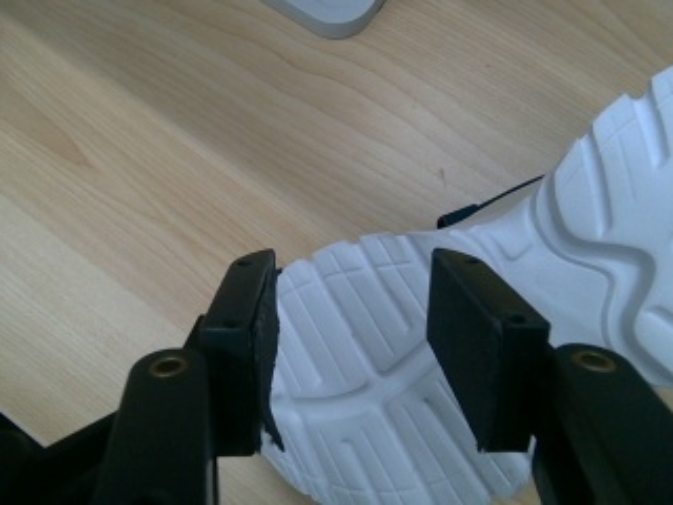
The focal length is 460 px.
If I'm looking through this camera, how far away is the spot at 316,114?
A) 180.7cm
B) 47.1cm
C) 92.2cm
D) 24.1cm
D) 24.1cm
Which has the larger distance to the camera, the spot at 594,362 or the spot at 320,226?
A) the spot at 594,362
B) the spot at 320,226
B) the spot at 320,226
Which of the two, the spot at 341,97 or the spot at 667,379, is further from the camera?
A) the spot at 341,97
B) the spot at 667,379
A) the spot at 341,97
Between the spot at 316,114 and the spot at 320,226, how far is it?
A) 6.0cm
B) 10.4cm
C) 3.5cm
A) 6.0cm
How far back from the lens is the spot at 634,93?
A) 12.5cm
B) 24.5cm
B) 24.5cm
